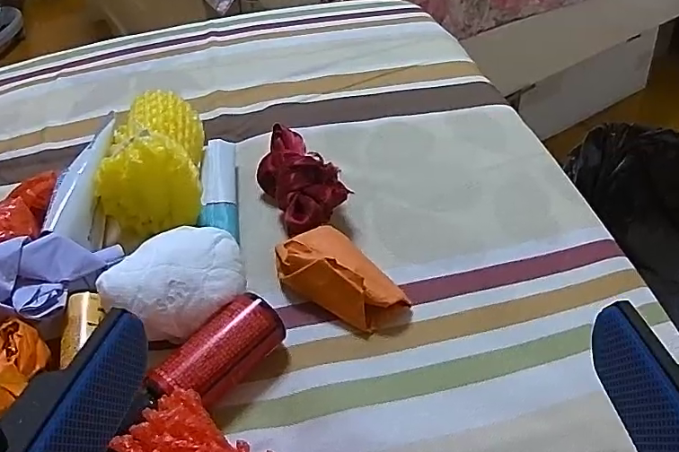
Can u tell how long the orange wrapper @ x=321, y=265 is
[millimetres] Roughly is fine. Reply in plain English.
Answer: Roughly 48 mm.
Could you tell me whether the orange wrapper @ x=321, y=265 would fit into a gap 60 mm wide? Answer yes or no.
Answer: yes
Please give distance of the lilac cloth @ x=22, y=277 from the orange wrapper @ x=321, y=265. [millimetres] Roughly is fine. Reply in plain English.
Answer: Just about 123 mm.
